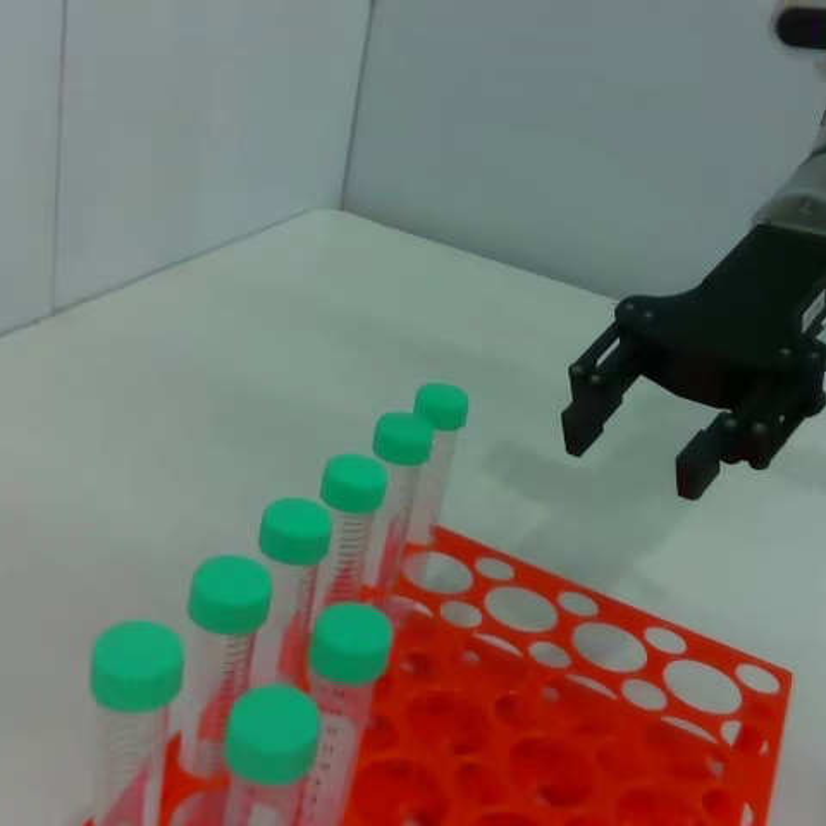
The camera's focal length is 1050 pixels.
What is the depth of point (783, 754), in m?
0.427
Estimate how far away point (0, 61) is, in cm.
51.5
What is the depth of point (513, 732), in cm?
33.4
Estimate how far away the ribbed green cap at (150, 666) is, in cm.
21.9
